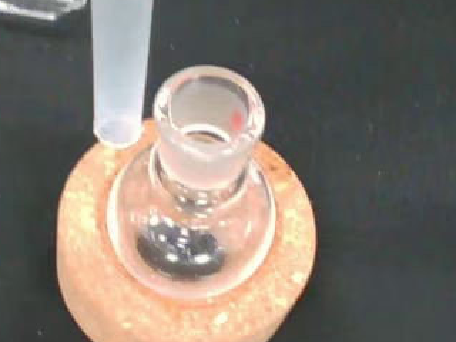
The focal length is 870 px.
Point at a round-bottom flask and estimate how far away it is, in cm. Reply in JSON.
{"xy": [191, 208], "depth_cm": 23.1}
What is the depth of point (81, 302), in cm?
25.2
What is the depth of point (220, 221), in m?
0.238
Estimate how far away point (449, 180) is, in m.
0.318
